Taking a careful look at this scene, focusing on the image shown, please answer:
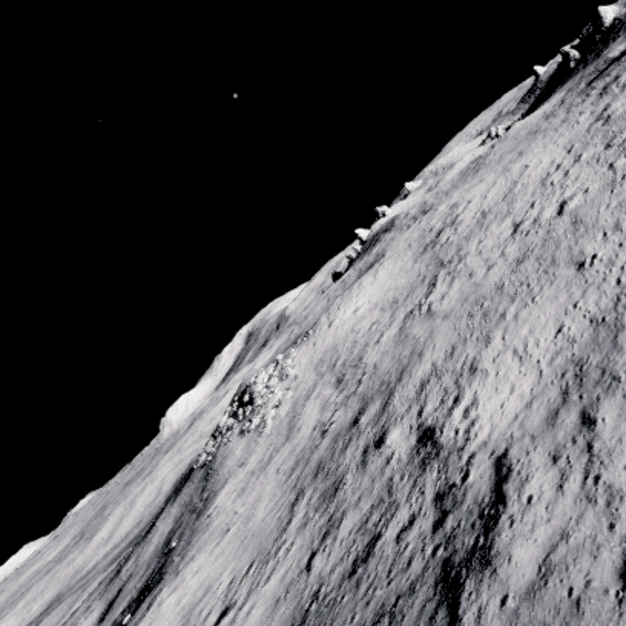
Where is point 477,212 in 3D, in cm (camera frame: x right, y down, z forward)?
(1269, -779, 3871)

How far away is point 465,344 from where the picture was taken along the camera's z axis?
2363 cm

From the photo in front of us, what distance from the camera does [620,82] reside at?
36000 millimetres

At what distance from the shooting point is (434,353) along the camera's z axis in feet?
83.6

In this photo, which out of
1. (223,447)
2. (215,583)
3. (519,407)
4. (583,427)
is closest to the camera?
(583,427)

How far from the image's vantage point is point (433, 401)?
21920 millimetres

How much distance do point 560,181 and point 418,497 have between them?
22.0 metres

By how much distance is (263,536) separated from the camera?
2455 centimetres

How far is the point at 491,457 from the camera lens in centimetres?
1600

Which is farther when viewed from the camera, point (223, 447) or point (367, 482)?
point (223, 447)

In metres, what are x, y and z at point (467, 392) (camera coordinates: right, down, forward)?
(6.23, 3.21, 20.39)

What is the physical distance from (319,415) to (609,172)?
68.5ft

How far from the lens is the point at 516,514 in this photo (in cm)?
1319

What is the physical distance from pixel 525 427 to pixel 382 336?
1759cm

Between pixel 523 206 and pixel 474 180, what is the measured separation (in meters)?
23.0

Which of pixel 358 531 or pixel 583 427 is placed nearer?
pixel 583 427

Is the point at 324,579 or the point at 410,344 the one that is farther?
the point at 410,344

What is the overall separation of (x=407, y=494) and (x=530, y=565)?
6.67 meters

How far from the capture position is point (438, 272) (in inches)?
1367

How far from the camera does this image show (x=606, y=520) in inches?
435

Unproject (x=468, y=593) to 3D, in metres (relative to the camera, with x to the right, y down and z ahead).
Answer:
(3.77, 6.82, 12.25)

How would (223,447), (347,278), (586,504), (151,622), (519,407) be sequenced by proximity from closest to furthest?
(586,504) → (519,407) → (151,622) → (223,447) → (347,278)

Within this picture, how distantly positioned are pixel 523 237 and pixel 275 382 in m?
23.4
